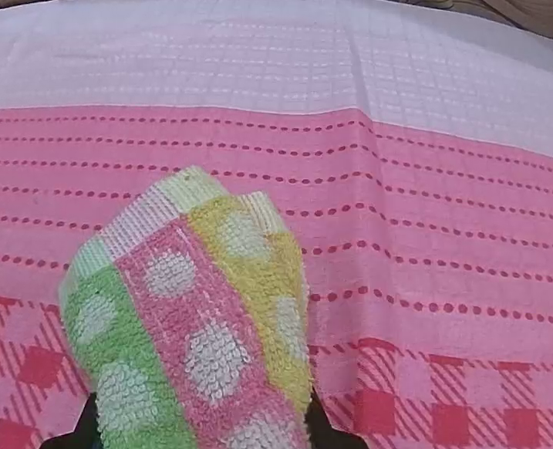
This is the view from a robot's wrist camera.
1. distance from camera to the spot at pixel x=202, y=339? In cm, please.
about 9.4 cm
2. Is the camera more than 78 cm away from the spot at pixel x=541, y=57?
no
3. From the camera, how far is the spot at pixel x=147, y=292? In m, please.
about 0.103 m
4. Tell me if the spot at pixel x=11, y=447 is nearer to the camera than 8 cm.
no
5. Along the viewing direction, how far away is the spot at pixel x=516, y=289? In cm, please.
about 16.0 cm
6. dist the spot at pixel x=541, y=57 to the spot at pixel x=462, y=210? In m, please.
about 0.242 m
